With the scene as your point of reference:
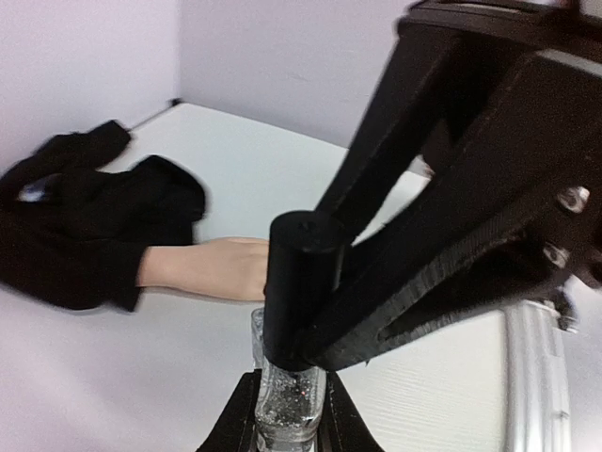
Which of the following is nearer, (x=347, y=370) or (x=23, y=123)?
(x=347, y=370)

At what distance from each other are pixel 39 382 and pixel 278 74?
645 mm

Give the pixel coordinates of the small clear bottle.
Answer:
(287, 414)

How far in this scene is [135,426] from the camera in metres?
0.214

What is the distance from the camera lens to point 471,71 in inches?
2.45

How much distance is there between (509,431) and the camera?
0.756ft

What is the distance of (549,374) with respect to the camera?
27.3 cm

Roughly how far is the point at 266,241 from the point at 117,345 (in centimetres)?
20.5

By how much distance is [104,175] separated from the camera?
39.2cm

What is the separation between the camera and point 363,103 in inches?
23.05

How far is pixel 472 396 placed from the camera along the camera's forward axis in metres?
0.268

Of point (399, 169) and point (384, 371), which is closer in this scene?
point (399, 169)

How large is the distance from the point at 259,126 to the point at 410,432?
58.8 centimetres

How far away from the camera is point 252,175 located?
50.7cm

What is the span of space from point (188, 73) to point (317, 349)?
0.774 m

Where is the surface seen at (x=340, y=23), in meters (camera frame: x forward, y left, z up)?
(0.511, -0.089, 0.363)

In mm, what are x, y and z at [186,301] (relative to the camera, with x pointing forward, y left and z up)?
(320, 112, -86)

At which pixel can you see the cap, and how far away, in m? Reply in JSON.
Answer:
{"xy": [301, 282], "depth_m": 0.059}
